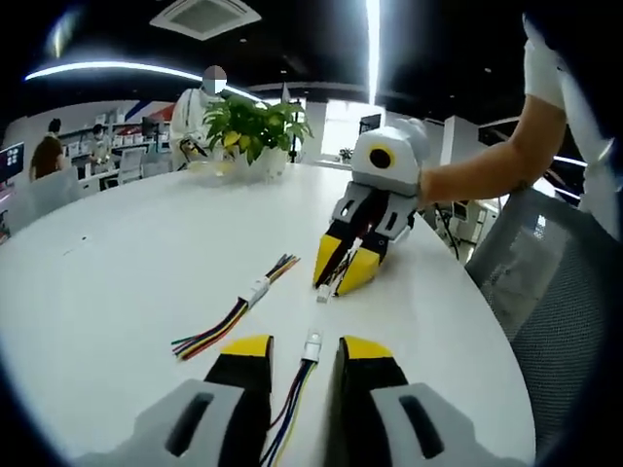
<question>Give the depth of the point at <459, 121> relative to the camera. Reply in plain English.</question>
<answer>Seen from the camera, the point at <459, 121> lies at a depth of 325.4 centimeters.</answer>
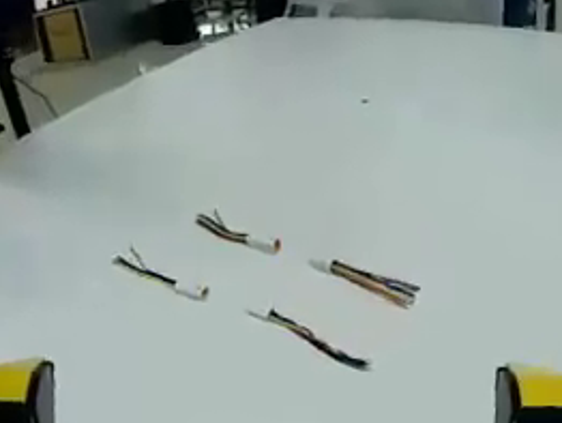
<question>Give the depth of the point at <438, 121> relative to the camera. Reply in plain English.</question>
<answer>Seen from the camera, the point at <438, 121> lies at a depth of 51.5 centimeters.</answer>
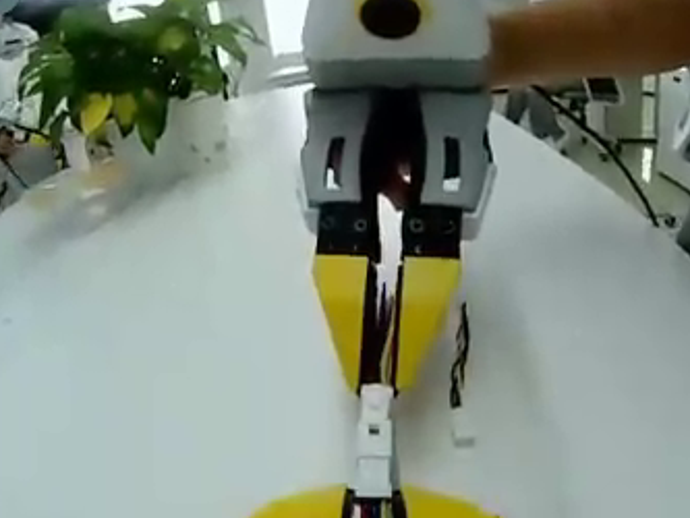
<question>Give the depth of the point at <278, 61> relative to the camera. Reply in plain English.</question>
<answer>Seen from the camera, the point at <278, 61> lies at a depth of 481.4 centimeters.</answer>
